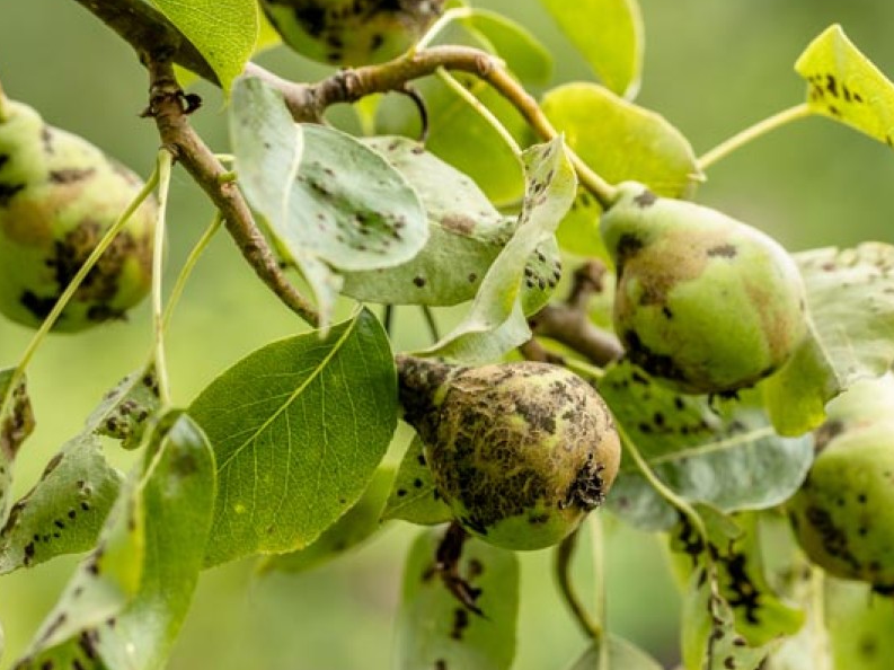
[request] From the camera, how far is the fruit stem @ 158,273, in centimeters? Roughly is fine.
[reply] 45
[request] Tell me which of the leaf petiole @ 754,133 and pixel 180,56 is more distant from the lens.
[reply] leaf petiole @ 754,133
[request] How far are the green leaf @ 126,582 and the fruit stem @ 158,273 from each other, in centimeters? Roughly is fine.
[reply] 9
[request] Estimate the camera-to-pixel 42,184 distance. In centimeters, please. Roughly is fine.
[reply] 54
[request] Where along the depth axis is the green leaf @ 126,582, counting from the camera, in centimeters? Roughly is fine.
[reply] 38
